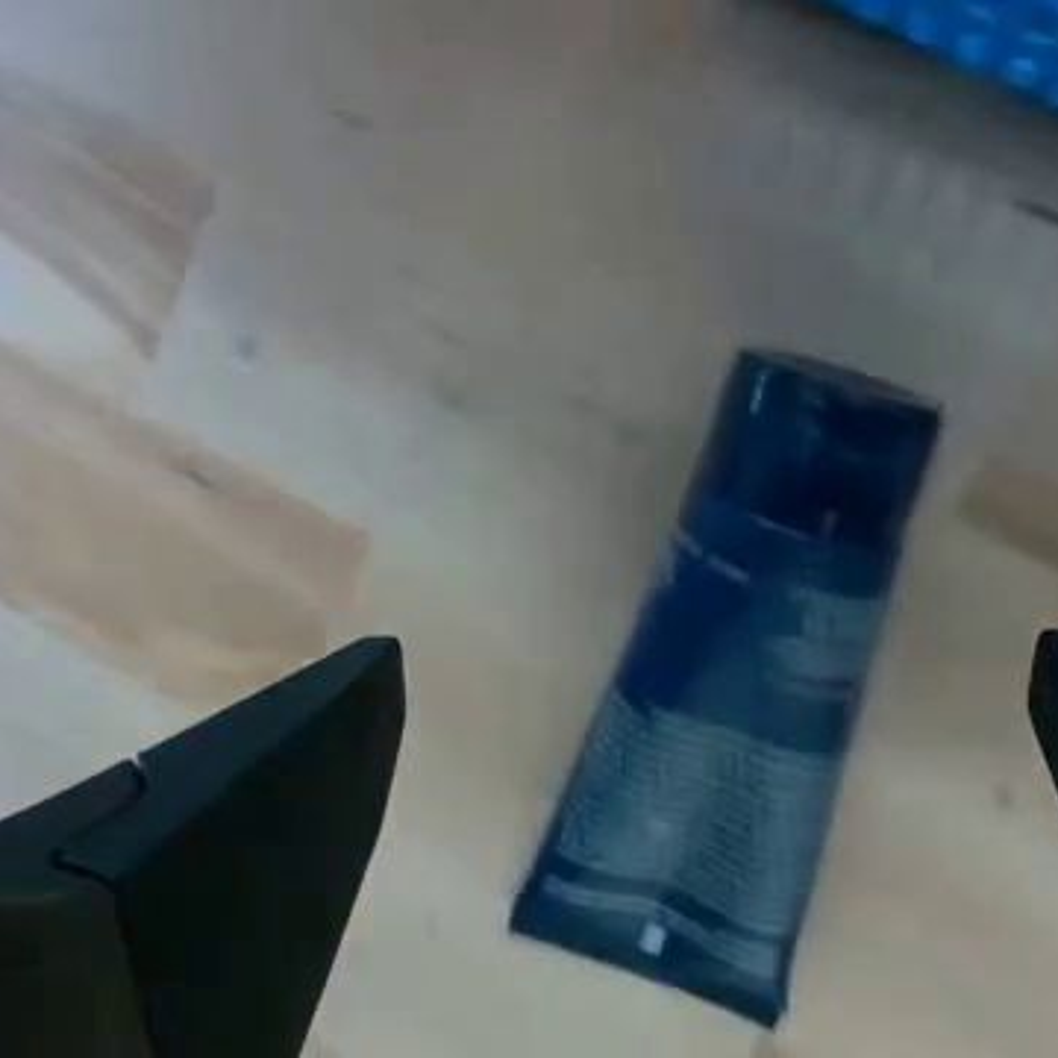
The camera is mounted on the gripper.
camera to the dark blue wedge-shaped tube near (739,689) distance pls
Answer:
It's about 5.1in away.
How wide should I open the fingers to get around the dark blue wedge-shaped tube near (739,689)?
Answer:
Approximately 1.3in.
